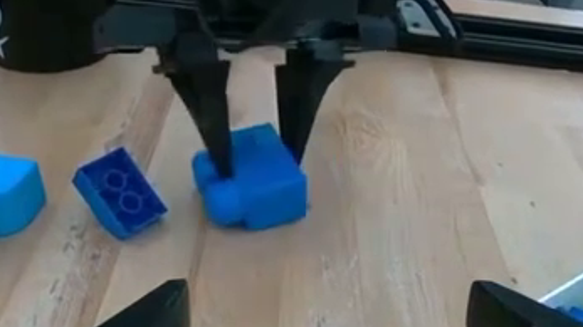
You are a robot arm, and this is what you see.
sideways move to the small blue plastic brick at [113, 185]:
left 110 mm
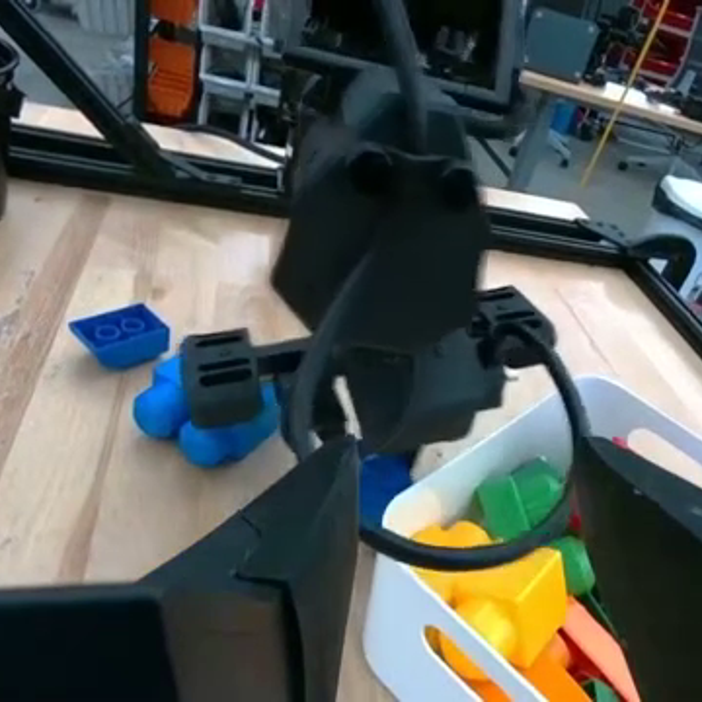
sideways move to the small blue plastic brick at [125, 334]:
left 184 mm
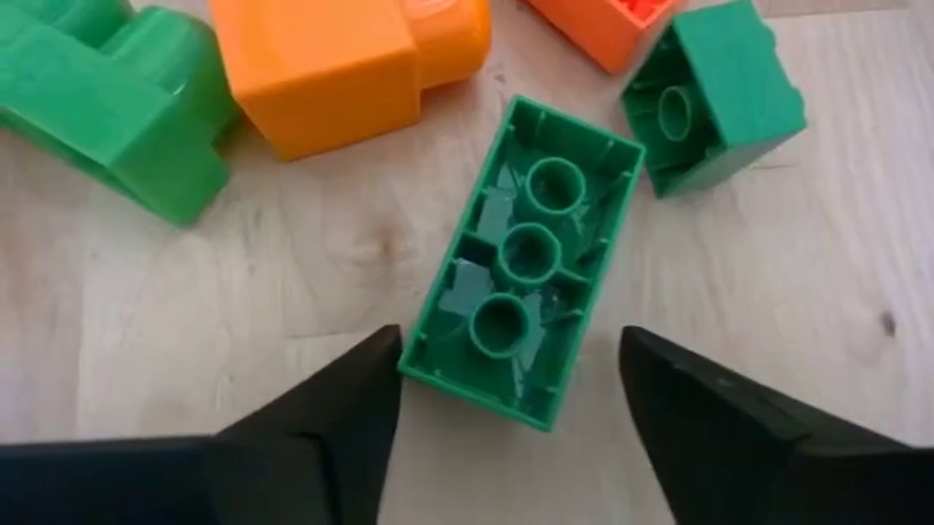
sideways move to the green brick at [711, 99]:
right 39 mm
